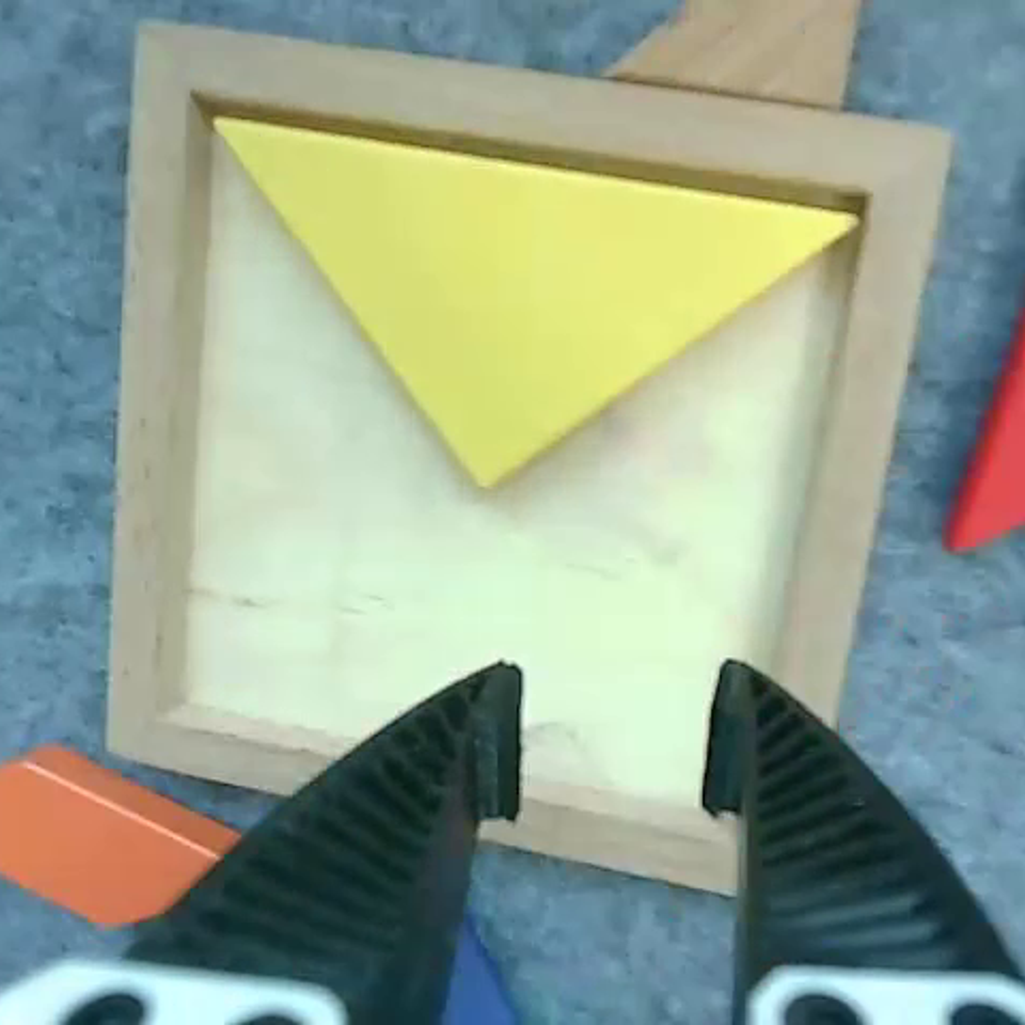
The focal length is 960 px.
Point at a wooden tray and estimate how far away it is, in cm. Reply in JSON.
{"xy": [870, 428], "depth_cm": 14.0}
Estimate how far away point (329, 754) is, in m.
0.165
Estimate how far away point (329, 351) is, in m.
0.157
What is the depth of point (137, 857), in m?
0.173
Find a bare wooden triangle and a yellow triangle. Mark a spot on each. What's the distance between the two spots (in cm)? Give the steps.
Bare wooden triangle: pixel (757, 43), depth: about 13.4 cm
Yellow triangle: pixel (526, 280), depth: about 14.3 cm
Offset across the image: about 4.5 cm
Depth offset = 14.3 - 13.4 = 0.9 cm
Total distance = sqrt(offset across the image^2 + depth offset^2) = sqrt(4.5^2 + 0.9^2) = 4.6 cm
